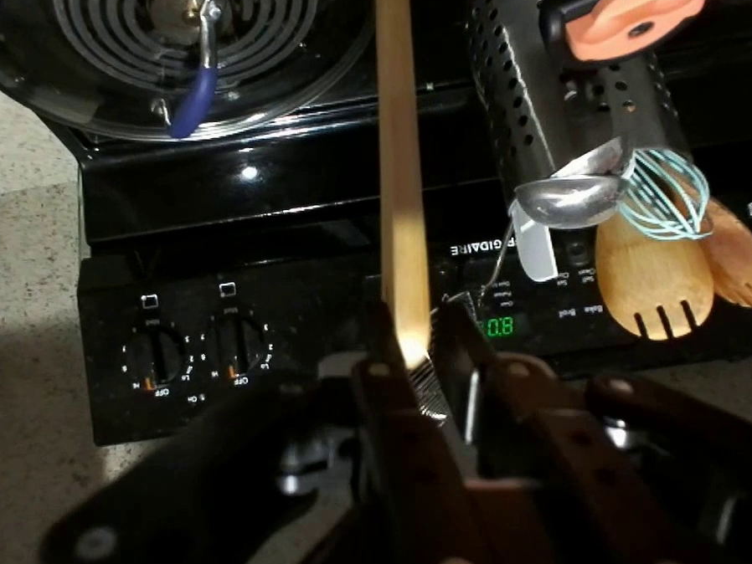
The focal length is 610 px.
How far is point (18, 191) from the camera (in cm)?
75.4
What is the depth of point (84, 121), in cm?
53.9
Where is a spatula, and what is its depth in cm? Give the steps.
Position in the image: (653, 274)
Edges: (632, 332), (664, 240)
Span in pixels = √((664 - 632)² + (332 - 240)²) = 97 px
Physical span ≈ 6.0 cm
Depth = focal length × physical span / span in pixels = 610 × 6.0 / 97 = 37.7 cm
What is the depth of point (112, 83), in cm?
50.5
